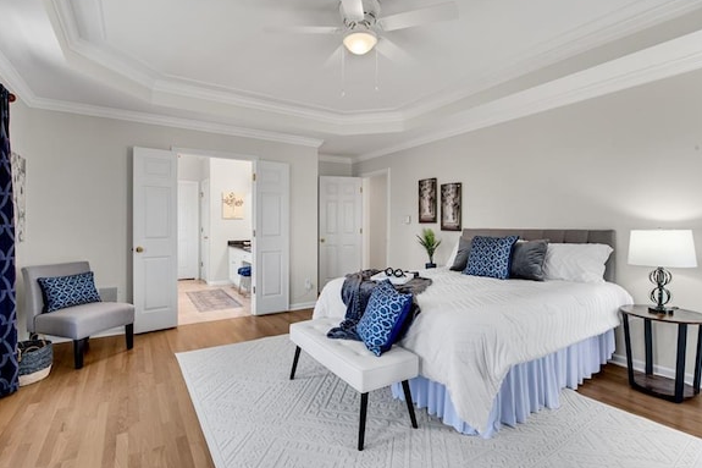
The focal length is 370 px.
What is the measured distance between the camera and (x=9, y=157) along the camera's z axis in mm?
2683

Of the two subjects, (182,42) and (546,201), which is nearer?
(182,42)

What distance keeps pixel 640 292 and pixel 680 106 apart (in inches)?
60.5

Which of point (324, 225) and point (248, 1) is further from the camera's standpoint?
point (324, 225)

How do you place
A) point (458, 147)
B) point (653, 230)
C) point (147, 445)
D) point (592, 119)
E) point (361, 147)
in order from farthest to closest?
point (361, 147) > point (458, 147) > point (592, 119) > point (653, 230) > point (147, 445)

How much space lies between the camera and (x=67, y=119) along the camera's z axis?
3.82 m

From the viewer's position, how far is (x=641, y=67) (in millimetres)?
3066

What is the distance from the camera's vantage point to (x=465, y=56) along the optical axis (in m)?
3.22

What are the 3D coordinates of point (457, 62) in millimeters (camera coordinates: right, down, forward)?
(968, -1564, 3341)

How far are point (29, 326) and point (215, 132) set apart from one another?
2796mm

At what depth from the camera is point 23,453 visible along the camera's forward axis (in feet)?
6.68

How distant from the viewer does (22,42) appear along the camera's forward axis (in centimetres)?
247

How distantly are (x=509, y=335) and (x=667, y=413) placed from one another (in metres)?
1.33

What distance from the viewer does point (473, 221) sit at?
469cm

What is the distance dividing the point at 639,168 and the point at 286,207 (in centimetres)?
395

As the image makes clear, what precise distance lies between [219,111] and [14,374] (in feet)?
9.92

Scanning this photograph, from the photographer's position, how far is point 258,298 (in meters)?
5.04

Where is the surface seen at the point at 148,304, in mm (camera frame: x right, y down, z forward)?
(-2347, 815, 4238)

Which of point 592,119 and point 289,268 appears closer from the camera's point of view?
point 592,119

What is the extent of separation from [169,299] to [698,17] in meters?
5.33

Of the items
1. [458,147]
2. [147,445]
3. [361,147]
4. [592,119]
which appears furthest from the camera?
[361,147]

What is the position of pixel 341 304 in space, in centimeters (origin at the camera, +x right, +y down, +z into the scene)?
(-9, 60, 314)

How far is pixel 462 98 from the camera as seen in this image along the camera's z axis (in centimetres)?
410
